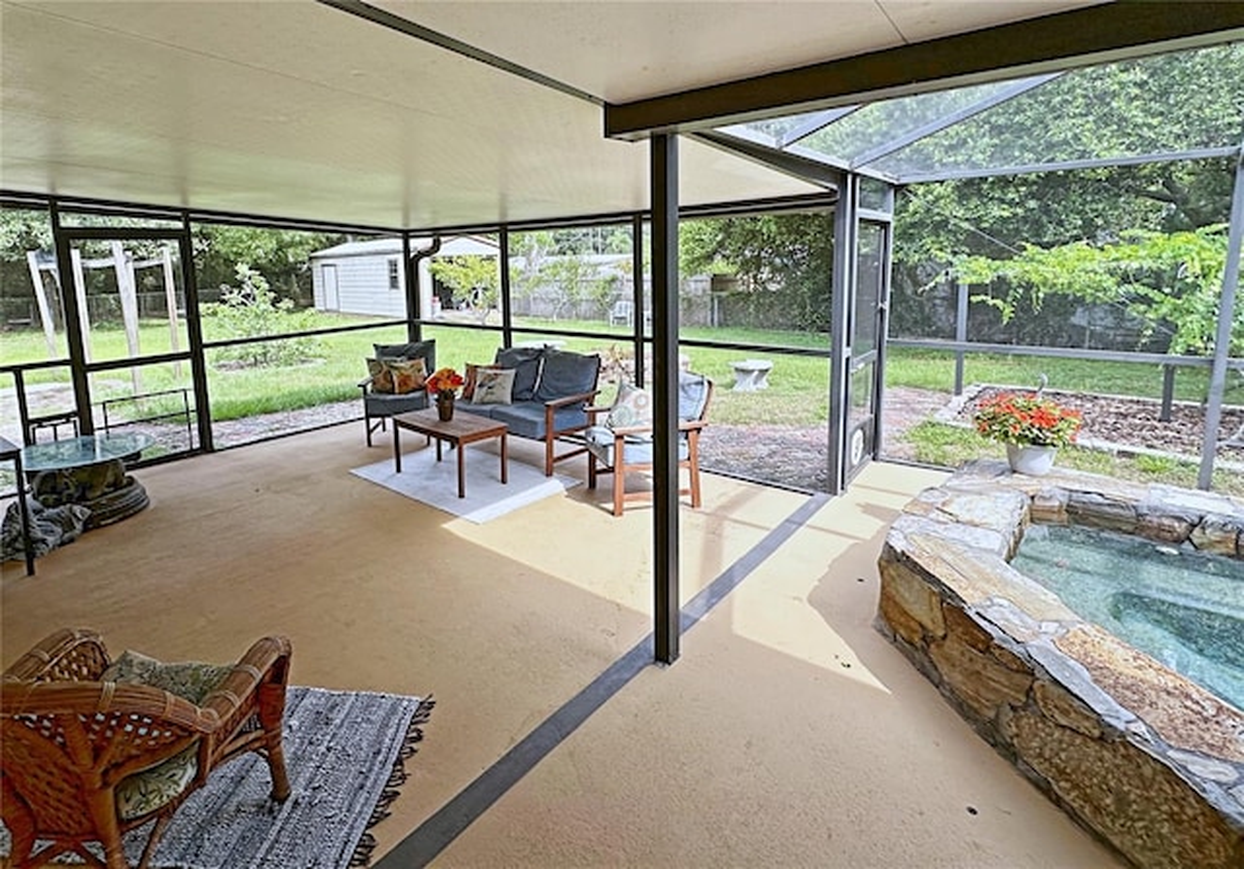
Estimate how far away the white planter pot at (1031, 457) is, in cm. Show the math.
Opposite edges: (1006, 450), (1057, 453)
Actual size ~ 30.8 cm
Apparent size = sqrt((1057 - 1006)**2 + (453 - 450)**2) = 51 px
Focal length ~ 720 px
Distance from the camera = focal length * actual size / apparent size = 720 * 30.8 / 51 = 434.8 cm
